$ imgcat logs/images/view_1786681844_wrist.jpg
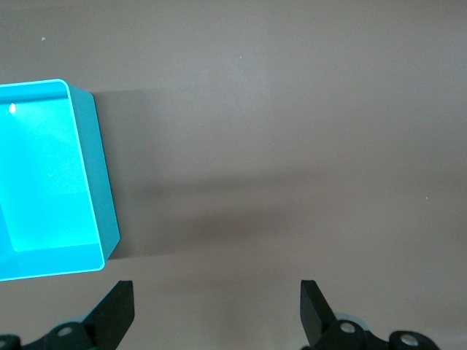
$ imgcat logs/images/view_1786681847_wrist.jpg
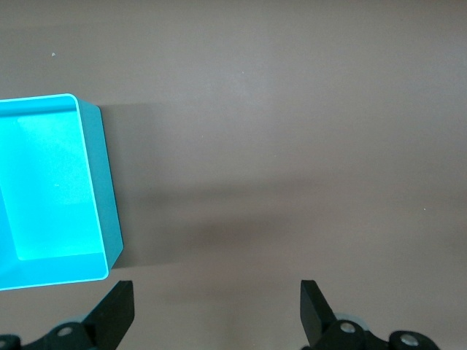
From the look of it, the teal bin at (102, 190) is 51.2 centimeters from the camera.
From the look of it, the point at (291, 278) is 62.0 centimeters from the camera.
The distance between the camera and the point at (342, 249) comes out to 61.0 centimeters.
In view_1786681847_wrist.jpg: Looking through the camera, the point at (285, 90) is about 54.5 centimeters away.
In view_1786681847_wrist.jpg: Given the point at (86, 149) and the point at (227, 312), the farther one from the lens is the point at (227, 312).
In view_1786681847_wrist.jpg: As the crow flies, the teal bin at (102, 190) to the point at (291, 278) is 43.1 centimeters.
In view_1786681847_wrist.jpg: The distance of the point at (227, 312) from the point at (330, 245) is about 27.3 centimeters.
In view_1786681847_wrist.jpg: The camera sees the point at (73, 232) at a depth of 58.6 centimeters.
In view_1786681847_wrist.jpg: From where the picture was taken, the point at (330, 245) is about 60.8 centimeters away.
